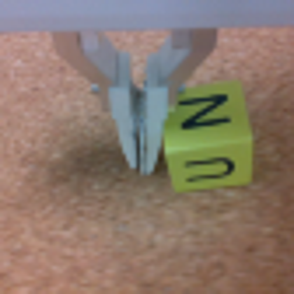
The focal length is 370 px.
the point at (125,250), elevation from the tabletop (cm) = 0.0
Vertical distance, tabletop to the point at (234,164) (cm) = 1.8
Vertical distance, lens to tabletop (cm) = 15.4
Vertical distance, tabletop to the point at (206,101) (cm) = 3.7
